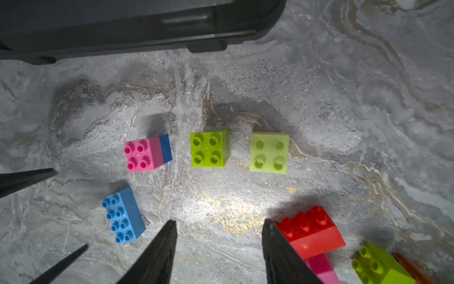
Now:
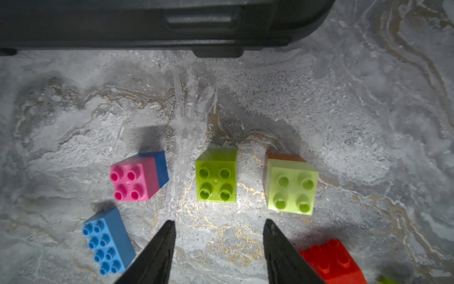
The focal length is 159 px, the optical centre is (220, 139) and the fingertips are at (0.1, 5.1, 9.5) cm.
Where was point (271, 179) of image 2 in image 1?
[251, 145]
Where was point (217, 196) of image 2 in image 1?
[208, 161]
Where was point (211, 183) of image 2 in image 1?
[203, 151]
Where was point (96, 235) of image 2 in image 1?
[113, 208]
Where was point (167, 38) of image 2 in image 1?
[165, 37]
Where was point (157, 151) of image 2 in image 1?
[162, 134]
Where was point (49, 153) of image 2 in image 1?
[77, 142]
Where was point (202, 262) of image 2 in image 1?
[202, 234]
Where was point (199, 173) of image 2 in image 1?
[193, 143]
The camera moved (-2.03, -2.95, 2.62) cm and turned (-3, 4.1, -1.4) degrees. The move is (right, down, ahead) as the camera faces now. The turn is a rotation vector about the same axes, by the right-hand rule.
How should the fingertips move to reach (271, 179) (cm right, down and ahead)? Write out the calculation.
Same point in image 1: (251, 145)
Lens distortion: small
With the camera's turn undone = (251, 145) rotated by (3, -4.1, 1.4) degrees = (239, 137)
Shift in y = 137 - 179 = -42 px
Pixels from centre = 137 - 139 = -2 px
Depth = (focal length · move down - pixels from centre · move ahead) / shift = (159 · (-2.95) - (-2) · 2.62) / (-42) = (-469.05 - (-5.24)) / (-42) = -463.81 / (-42) = 11.0 cm
Right of the camera ≈ 3.6 cm
Down from the camera ≈ 2.6 cm
From the fingertips = (right, down, depth) - fingertips = (3.6, 2.6, 11.0) - (0.1, 5.1, 9.5) = (3.5, -2.5, 1.5) cm
Between the fingers? no
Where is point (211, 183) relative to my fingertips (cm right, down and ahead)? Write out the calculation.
Same point in image 1: (203, 151)
Lens distortion: small
With the camera's turn undone = (203, 151) rotated by (3, -4.1, 1.4) degrees = (191, 142)
Shift in y = 142 - 183 = -41 px
Pixels from centre = 142 - 139 = 3 px
Depth = (focal length · move down - pixels from centre · move ahead) / shift = (159 · (-2.95) - 3 · 2.62) / (-41) = (-469.05 - 7.86) / (-41) = -476.91 / (-41) = 11.6 cm
Right of the camera ≈ -0.7 cm
Down from the camera ≈ 3.0 cm
From the fingertips = (right, down, depth) - fingertips = (-0.7, 3.0, 11.6) - (0.1, 5.1, 9.5) = (-0.8, -2.1, 2.1) cm
Between the fingers? no
